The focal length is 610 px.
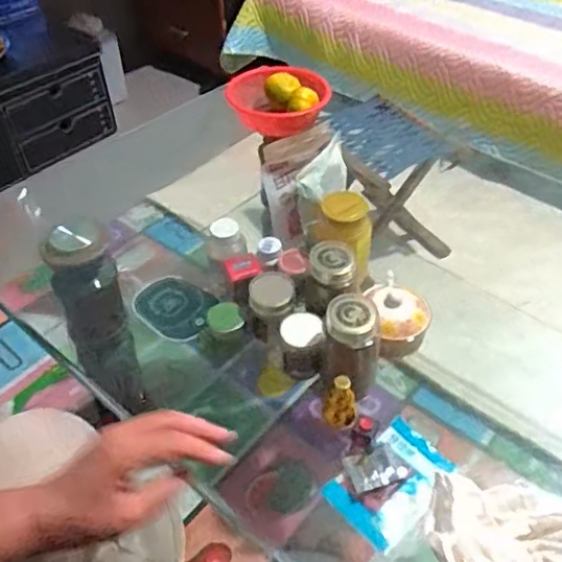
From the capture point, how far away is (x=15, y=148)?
1.611 meters

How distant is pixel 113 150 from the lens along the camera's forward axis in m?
1.681

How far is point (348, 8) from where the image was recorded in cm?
161.3

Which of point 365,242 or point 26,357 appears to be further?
point 26,357

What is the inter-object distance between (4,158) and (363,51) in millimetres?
993

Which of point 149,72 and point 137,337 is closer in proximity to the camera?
point 137,337

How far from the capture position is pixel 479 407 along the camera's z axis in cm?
111.0

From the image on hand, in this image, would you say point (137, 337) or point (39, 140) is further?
point (39, 140)

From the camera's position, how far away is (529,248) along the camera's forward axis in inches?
58.37

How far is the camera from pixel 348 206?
93.5 cm

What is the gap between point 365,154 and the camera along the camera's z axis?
1207mm

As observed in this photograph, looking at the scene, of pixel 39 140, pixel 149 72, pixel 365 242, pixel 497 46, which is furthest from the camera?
pixel 149 72

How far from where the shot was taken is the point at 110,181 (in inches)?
68.49

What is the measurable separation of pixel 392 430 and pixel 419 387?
332mm

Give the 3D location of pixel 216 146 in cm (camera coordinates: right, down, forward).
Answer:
(-18.1, -38.3, 171.6)

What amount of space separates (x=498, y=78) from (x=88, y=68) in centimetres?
105.1

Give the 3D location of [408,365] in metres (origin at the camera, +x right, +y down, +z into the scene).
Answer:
(0.243, 0.157, 1.165)

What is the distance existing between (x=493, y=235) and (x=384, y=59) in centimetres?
54.3

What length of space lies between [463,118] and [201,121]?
2.291ft

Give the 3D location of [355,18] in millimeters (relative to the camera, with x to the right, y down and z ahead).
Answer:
(203, -713, 1599)

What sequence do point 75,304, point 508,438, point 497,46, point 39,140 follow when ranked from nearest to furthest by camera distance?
point 75,304 → point 508,438 → point 497,46 → point 39,140

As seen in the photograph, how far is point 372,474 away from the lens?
77.8 cm

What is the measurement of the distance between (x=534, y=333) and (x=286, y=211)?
58.1cm
